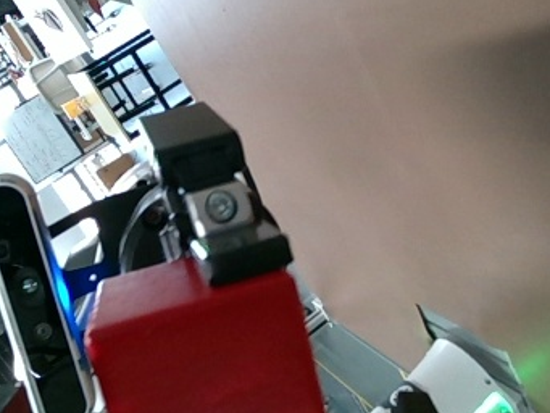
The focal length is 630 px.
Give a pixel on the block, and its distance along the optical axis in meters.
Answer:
(210,392), 0.147 meters

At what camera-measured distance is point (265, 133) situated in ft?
3.662

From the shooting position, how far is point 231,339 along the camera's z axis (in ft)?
0.477

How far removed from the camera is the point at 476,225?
26.97 inches

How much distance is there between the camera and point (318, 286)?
1469mm

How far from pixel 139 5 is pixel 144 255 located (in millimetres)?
1183

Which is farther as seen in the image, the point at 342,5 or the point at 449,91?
the point at 342,5

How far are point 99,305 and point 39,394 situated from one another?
11.7 centimetres

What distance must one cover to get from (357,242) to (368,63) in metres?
0.441

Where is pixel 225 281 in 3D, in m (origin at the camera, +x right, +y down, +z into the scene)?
(-0.012, 0.018, 0.148)

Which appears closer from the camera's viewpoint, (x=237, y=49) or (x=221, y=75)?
(x=237, y=49)

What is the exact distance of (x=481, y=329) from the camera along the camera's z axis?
841 mm

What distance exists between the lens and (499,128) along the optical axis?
552mm

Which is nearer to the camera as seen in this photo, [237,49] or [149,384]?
[149,384]

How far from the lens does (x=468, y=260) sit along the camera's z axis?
750 millimetres

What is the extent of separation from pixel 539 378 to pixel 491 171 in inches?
12.86

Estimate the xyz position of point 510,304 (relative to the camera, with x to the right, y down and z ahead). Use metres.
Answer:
(0.272, 0.112, 0.731)

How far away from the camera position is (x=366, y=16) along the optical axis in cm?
62.0
